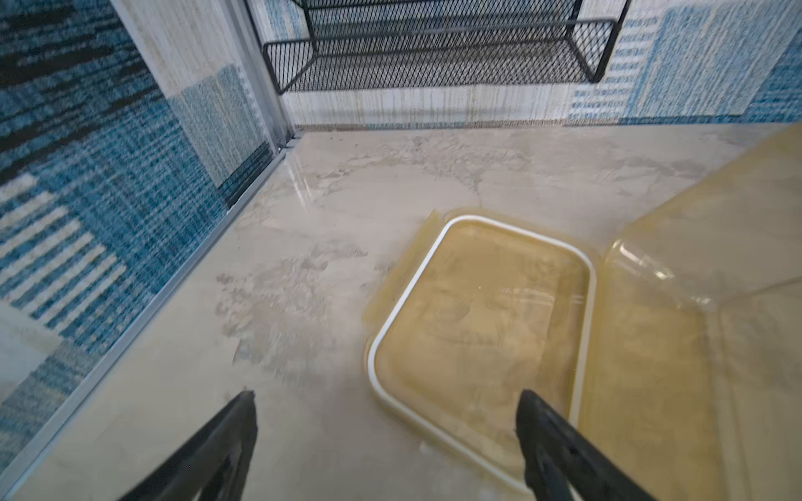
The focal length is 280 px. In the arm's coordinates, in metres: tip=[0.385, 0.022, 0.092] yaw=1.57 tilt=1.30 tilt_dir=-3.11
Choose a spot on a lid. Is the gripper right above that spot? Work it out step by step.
Lid: pixel (486, 329)
Spot straight below the gripper: (402, 460)
Error right in the image: about 0.060 m
Error up in the image: about 0.067 m
Image right, in the arm's axes = (cos(yaw), sin(yaw)) = (cos(1.57), sin(1.57)) = (0.001, 1.000)
Image up, in the arm's axes = (-sin(yaw), cos(yaw)) = (-1.000, 0.001)
Move = error right * image right + error up * image up = 0.060 * (0.001, 1.000) + 0.067 * (-1.000, 0.001) = (-0.067, 0.060) m
Target = tip + move = (0.385, 0.022) + (-0.067, 0.060) = (0.318, 0.082) m
Distance to move = sqrt((-0.067)^2 + 0.060^2) = 0.090 m
Lined up (within 0.02 m)? 0.090 >= 0.02, so no
